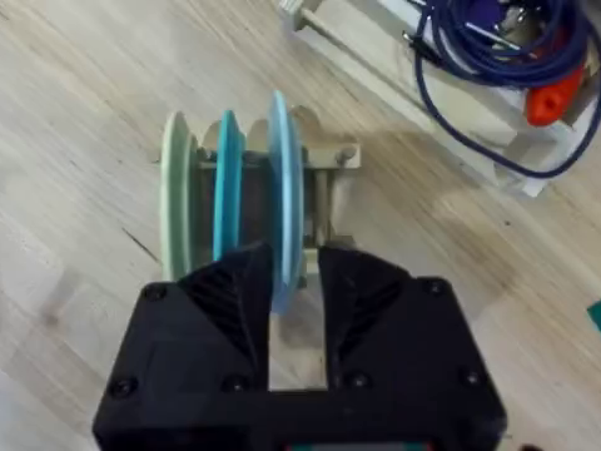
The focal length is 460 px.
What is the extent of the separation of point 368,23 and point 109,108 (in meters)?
0.177

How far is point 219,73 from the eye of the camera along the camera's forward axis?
0.978ft

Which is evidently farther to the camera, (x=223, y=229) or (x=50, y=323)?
(x=50, y=323)

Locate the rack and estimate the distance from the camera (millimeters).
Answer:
(327, 188), 298 millimeters

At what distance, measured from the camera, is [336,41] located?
0.281 m

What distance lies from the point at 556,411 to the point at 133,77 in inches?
14.55

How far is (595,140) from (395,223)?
0.141 m

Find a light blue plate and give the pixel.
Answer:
(281, 176)

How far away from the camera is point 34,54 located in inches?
11.69

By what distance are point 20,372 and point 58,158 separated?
155mm

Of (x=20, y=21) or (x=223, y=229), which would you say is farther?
(x=20, y=21)

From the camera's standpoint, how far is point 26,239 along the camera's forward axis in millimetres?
312

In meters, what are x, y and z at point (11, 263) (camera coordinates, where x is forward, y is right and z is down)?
(0.314, -0.200, 0.027)

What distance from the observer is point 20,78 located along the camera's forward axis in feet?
0.980

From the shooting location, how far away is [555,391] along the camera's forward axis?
32.4 cm

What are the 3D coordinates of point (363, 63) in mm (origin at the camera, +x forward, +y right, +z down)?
(285, 39, -101)

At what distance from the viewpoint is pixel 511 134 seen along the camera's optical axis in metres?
0.294

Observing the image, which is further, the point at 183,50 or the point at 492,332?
the point at 492,332

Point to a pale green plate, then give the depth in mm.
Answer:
(174, 199), 199 mm

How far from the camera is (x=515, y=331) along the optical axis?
0.318 m
